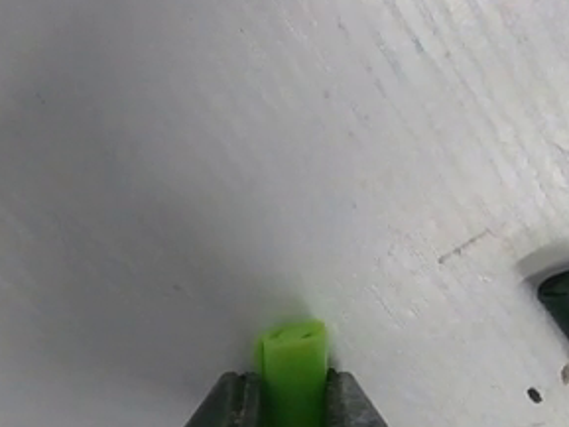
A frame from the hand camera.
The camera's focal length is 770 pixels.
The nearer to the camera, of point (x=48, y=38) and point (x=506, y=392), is point (x=48, y=38).
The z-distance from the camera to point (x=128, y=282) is 14.1 centimetres.
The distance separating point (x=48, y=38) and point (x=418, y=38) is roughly 6.0 centimetres.
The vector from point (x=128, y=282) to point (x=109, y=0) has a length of 4.8 centimetres.
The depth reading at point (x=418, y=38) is 12.9 centimetres.
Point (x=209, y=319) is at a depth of 14.4 centimetres.
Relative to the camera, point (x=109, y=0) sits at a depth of 12.6 centimetres.
